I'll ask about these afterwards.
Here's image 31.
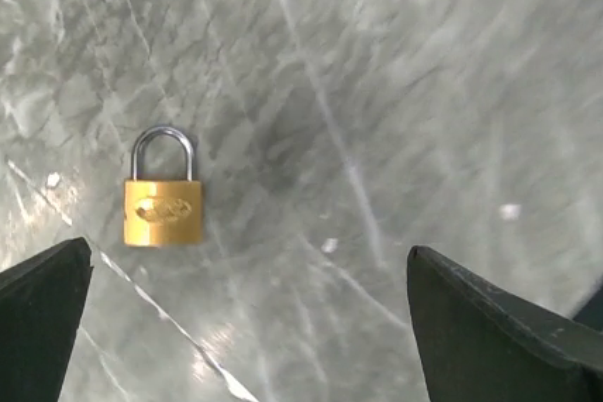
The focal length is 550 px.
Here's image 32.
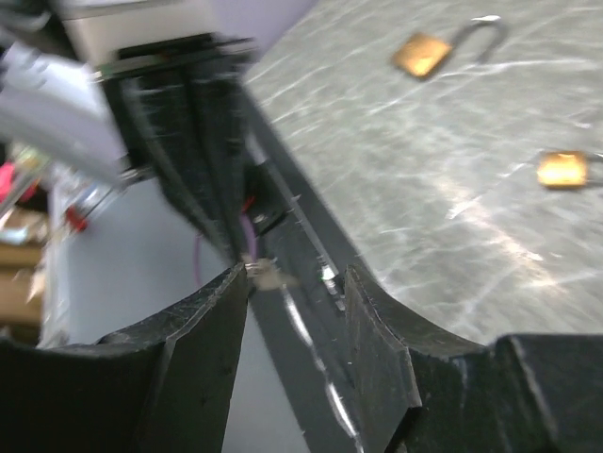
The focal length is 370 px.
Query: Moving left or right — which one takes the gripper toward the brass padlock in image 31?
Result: left
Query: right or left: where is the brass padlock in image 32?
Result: right
